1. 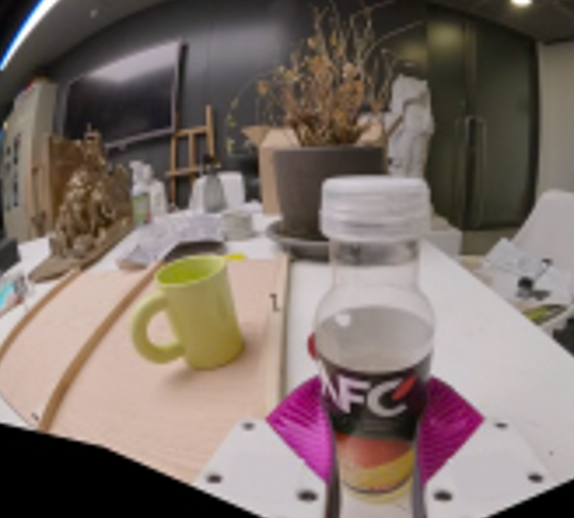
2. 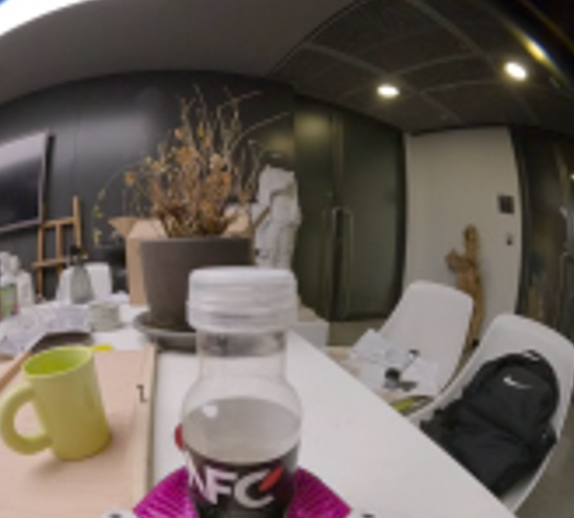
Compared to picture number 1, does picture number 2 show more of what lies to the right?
yes
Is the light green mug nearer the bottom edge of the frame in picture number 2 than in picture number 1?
yes
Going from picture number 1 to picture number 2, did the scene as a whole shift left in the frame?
yes
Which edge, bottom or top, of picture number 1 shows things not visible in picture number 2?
bottom
